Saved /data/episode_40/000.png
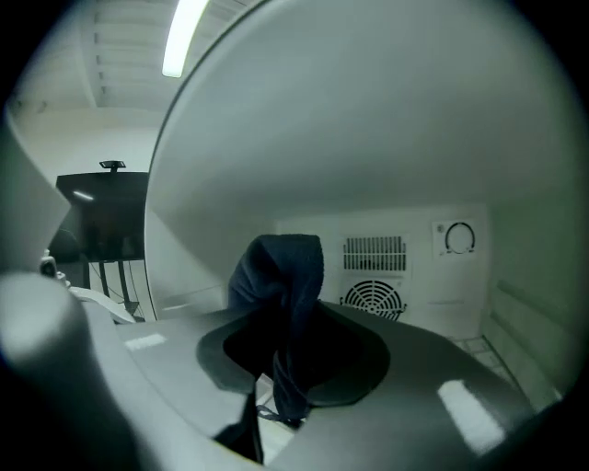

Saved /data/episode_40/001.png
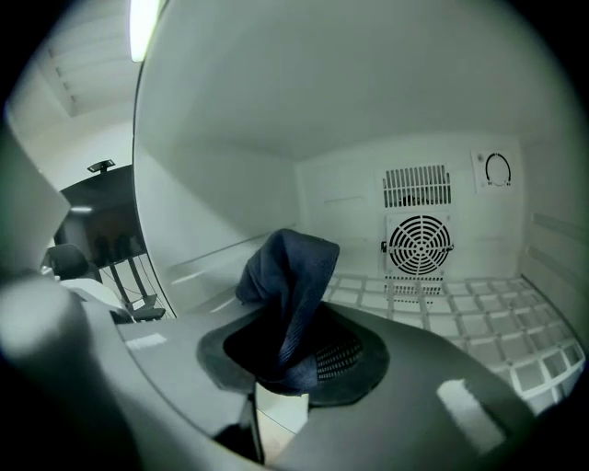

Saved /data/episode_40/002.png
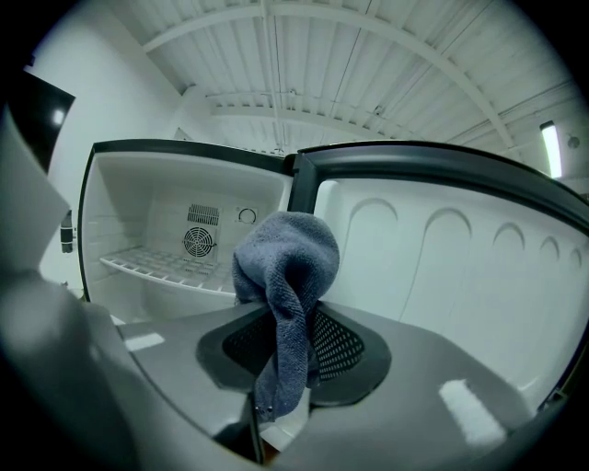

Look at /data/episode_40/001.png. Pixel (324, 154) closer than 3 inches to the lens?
no
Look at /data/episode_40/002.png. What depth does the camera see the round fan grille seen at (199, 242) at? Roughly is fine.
13 inches
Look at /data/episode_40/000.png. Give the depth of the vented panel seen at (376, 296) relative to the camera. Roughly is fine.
7 inches
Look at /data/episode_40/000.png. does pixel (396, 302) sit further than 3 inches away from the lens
yes
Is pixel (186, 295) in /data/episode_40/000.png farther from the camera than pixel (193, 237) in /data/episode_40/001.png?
yes
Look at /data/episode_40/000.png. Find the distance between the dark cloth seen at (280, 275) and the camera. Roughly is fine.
4 inches
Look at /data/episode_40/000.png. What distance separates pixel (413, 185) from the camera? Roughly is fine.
5 inches
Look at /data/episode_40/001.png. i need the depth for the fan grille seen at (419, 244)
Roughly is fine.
6 inches
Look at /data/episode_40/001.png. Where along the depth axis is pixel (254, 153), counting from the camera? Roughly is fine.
6 inches
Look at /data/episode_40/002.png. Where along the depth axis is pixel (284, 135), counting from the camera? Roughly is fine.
99 inches
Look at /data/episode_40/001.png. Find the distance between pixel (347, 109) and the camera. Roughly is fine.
3 inches
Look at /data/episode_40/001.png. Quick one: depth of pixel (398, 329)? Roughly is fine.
2 inches
